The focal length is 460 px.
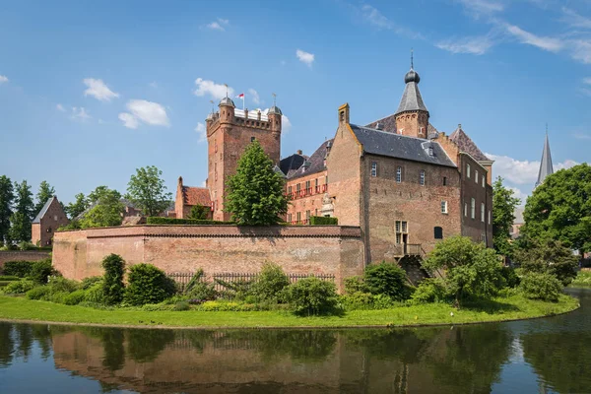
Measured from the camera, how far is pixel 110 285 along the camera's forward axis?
96.1 ft

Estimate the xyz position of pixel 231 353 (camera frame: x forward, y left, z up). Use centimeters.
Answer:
(1927, 265, -651)

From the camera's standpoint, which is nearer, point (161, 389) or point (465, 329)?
point (161, 389)

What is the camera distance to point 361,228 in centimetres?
3303

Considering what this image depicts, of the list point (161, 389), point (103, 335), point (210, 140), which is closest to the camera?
point (161, 389)

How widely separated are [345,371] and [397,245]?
18.8 m

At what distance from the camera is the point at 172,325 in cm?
2412

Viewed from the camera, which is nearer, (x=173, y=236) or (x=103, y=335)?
(x=103, y=335)

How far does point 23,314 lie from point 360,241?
21591 millimetres

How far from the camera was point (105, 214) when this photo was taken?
5072 centimetres

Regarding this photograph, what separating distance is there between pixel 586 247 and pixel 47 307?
52.3m

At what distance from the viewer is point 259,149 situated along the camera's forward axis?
32.8 meters

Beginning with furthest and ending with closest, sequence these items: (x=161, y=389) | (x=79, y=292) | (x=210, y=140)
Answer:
(x=210, y=140) → (x=79, y=292) → (x=161, y=389)

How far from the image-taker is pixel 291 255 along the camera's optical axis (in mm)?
31688

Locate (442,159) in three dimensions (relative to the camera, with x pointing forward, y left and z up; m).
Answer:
(38.34, -12.23, 3.15)

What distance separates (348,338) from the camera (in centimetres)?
2264

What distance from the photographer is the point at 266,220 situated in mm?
31703

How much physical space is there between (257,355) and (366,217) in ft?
55.1

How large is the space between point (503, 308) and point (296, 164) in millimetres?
27420

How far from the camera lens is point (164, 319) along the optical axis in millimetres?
25000

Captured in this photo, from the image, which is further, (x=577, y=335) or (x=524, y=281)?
(x=524, y=281)

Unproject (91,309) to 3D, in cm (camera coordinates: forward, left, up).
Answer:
(2789, 1235, -681)

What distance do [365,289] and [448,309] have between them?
528cm
